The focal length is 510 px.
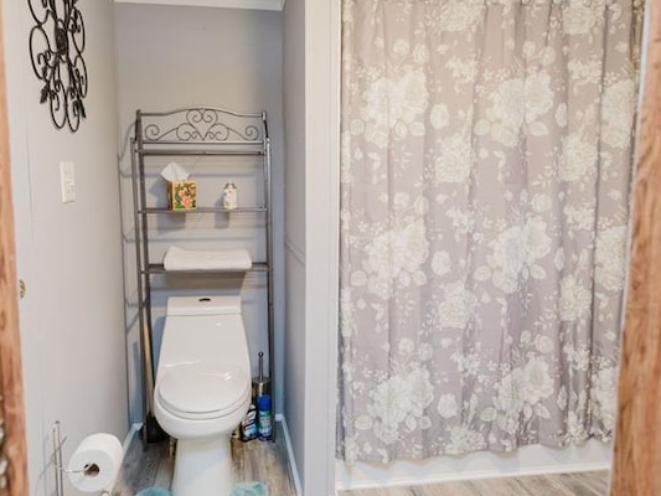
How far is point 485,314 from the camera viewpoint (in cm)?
231

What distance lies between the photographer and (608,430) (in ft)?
8.24

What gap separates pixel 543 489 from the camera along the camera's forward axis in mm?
2393

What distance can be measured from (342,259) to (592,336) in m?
1.26

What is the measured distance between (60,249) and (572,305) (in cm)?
216

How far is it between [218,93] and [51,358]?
5.33 feet

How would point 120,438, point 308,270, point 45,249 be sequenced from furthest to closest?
point 120,438 > point 308,270 > point 45,249

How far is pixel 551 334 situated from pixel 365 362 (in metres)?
0.89

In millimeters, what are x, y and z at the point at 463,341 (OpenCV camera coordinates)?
(600, 424, 2320)

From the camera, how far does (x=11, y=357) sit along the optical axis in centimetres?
65

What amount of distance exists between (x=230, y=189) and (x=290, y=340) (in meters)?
0.84

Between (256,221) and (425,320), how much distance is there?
1077 mm

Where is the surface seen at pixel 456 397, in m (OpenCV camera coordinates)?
(0.58, 0.68, 2.35)

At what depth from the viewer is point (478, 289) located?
7.54 feet

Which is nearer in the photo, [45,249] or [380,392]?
[45,249]

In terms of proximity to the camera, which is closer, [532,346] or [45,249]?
[45,249]

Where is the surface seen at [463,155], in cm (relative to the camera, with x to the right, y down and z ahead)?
(57, -40, 221)

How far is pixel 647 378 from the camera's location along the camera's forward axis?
2.26 feet

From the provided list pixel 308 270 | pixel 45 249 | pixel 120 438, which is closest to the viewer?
pixel 45 249

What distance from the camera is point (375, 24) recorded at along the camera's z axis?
2.07 meters

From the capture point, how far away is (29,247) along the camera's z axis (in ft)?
4.72

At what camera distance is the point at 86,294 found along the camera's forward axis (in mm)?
1996
